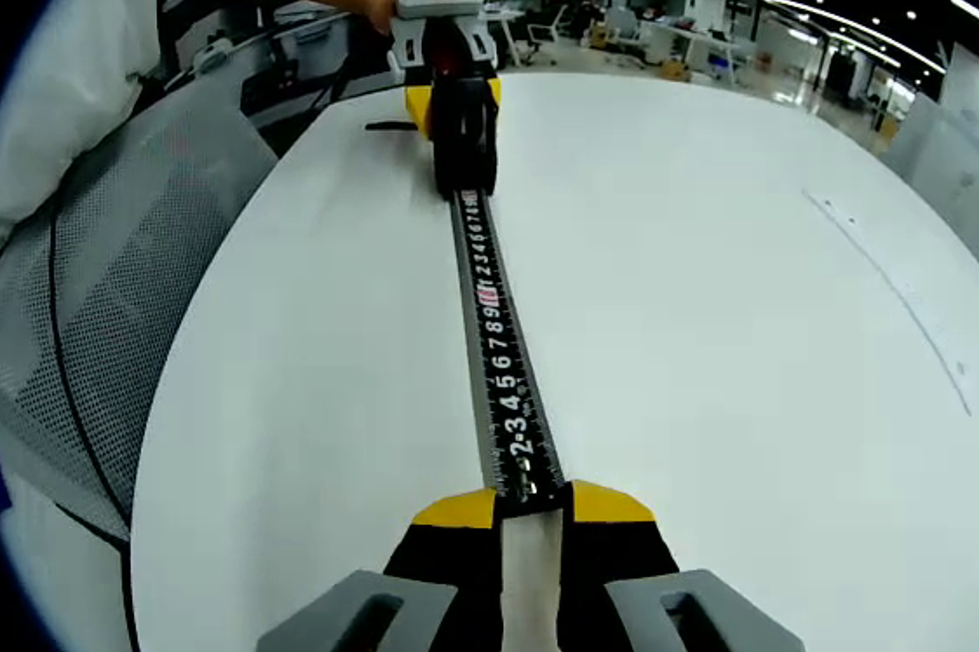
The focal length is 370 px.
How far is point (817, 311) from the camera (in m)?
0.185
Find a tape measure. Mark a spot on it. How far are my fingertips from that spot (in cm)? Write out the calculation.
Where the fingertips would meet: at (545, 470), depth: about 12.5 cm
Tape measure: at (526, 476), depth: about 11.4 cm
Ahead = object depth - fingertip depth = 11.4 - 12.5 = -1.1 cm
Right of the fingertips: about -0.7 cm
Down from the fingertips: about -0.3 cm
Distance = sqrt(ahead^2 + right^2 + down^2) = sqrt((-1.1)^2 + (-0.7)^2 + (-0.3)^2) = 1.3 cm
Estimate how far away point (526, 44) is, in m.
4.114
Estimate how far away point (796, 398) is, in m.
0.148
